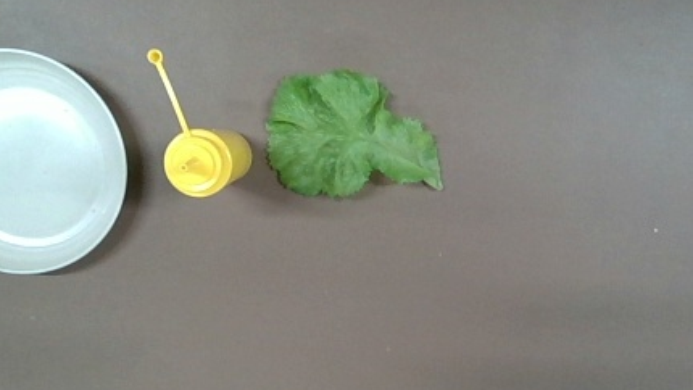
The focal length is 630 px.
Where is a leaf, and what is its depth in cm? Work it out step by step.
Position in the image: (332, 129)
Edge pixels: (268, 138), (424, 127)
Apparent span = sqrt((424 - 268)^2 + (138 - 127)^2) = 156 px
True span: about 14.3 cm
Distance = focal length * true span / apparent span = 630 * 14.3 / 156 = 57.8 cm
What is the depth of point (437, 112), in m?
0.577
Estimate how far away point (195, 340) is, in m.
0.605
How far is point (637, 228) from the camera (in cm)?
59.9
